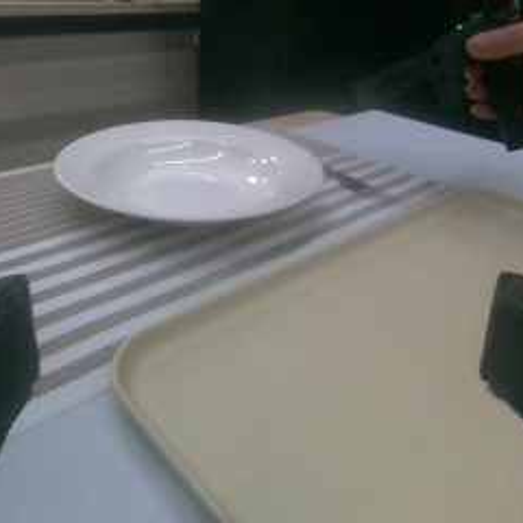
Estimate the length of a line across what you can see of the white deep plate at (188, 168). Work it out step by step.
True size ~ 20.7 cm
Opposite edges: (55, 172), (321, 172)
Size in the image = 321 - 55 = 266 px
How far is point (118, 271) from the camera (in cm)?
30.5
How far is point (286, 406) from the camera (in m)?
0.213
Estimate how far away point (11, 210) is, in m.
0.370
